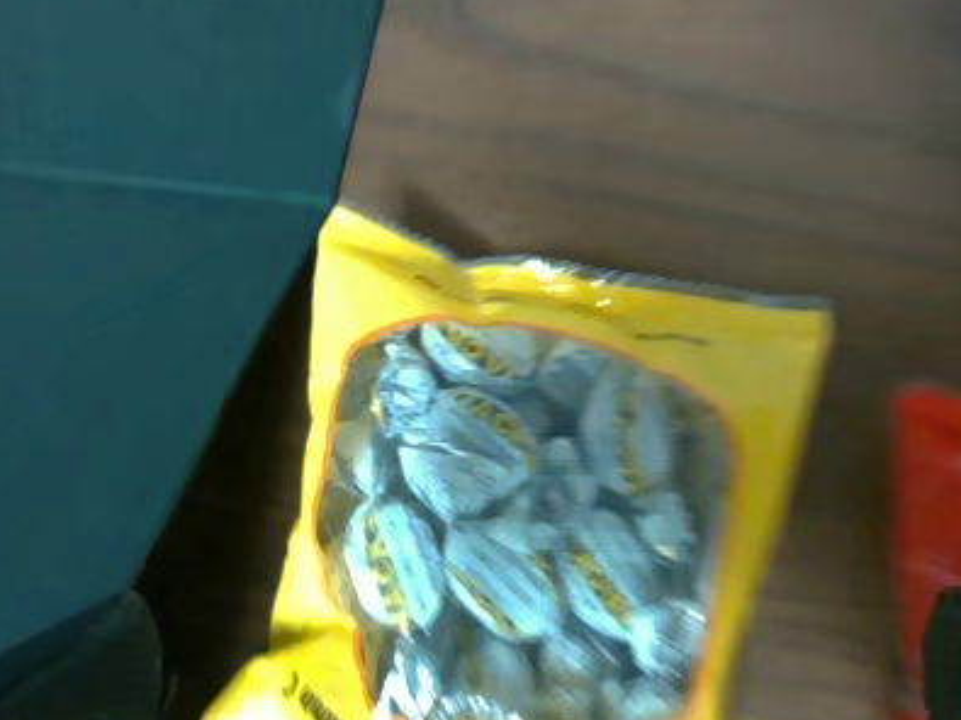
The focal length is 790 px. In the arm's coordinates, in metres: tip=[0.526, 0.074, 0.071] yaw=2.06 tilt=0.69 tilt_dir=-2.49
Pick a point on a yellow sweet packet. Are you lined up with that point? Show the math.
Yellow sweet packet: pixel (560, 405)
Where the gripper would land if it went straight down: (566, 624)
Gap right in the image: about -0.002 m
Gap up in the image: about 0.042 m
Image right, in the arm's axes = (cos(yaw), sin(yaw)) = (cos(2.06), sin(2.06)) = (-0.470, 0.883)
Image up, in the arm's axes = (-sin(yaw), cos(yaw)) = (-0.883, -0.470)
Move = gap right * image right + gap up * image up = -0.002 * (-0.470, 0.883) + 0.042 * (-0.883, -0.470) = (-0.036, -0.022) m
Goal = tip + move = (0.526, 0.074) + (-0.036, -0.022) = (0.490, 0.052) m
Length of the move = sqrt((-0.036)^2 + (-0.022)^2) = 0.042 m
Lined up (within 0.02 m)? 0.042 >= 0.02, so no
